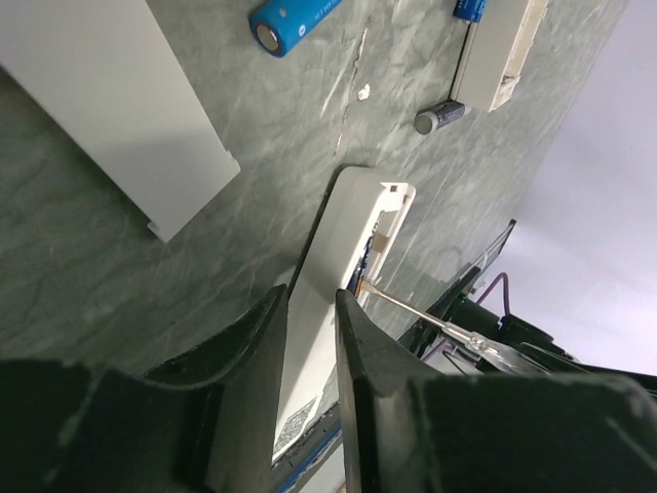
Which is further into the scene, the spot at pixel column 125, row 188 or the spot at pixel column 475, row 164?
spot at pixel column 475, row 164

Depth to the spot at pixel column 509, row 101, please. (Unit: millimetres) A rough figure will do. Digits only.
293

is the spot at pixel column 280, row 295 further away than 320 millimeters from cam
Nope.

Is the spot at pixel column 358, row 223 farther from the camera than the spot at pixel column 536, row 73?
Nope.

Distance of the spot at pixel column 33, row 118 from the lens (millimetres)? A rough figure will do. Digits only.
65

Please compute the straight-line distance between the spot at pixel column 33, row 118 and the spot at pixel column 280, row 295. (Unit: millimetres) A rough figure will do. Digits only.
88

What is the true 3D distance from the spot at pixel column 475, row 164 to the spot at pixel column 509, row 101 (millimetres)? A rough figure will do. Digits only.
50

